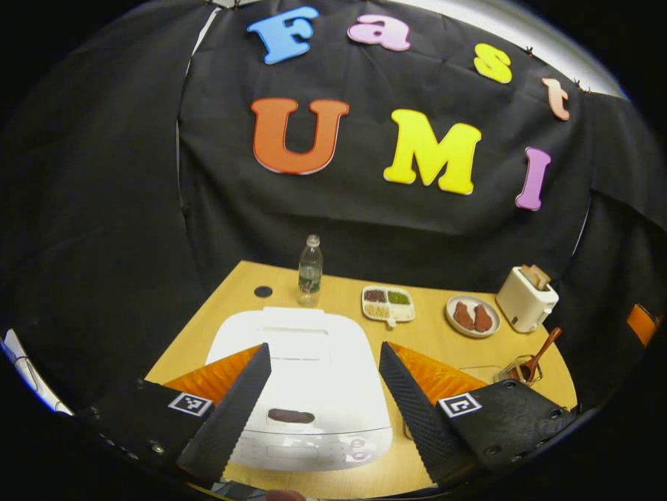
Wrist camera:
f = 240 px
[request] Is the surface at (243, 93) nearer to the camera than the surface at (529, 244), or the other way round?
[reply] That's the surface at (243, 93).
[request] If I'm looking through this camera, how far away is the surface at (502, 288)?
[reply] Estimated at 24.4 inches.
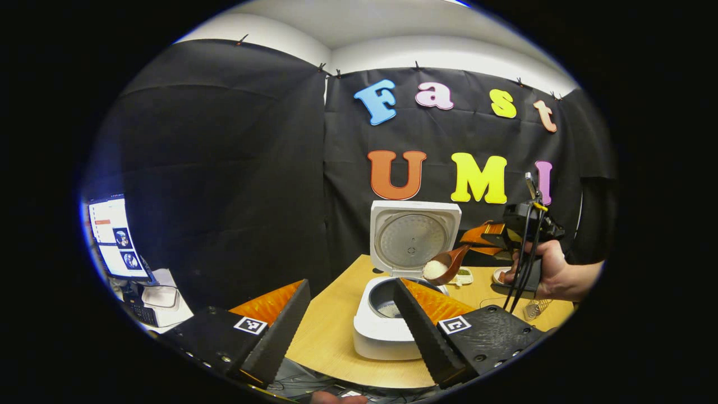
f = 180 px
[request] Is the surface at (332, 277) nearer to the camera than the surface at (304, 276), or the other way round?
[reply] That's the surface at (304, 276).
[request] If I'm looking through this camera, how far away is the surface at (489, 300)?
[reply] Estimated at 15.6 inches.
